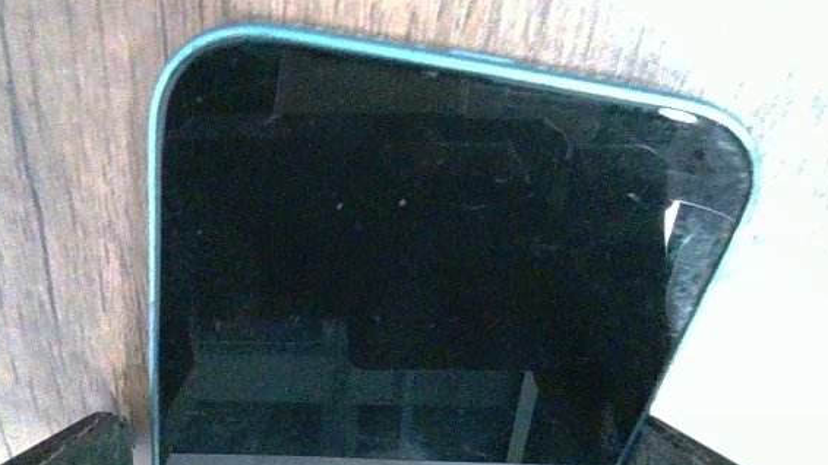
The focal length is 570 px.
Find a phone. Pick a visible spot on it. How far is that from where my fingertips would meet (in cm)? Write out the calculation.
Where the fingertips would meet: at (373, 451), depth ≈ 9.5 cm
Phone: at (433, 263), depth ≈ 7.8 cm
Forward = object depth − fingertip depth = 7.8 − 9.5 = -1.7 cm
Right of the fingertips ≈ 0.8 cm
Down from the fingertips ≈ -3.2 cm
Distance = √(forward² + right² + down²) = √((-1.7)² + 0.8² + (-3.2)²) = 3.7 cm
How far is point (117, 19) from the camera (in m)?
0.066
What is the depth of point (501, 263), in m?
0.078
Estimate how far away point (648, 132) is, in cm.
6.9
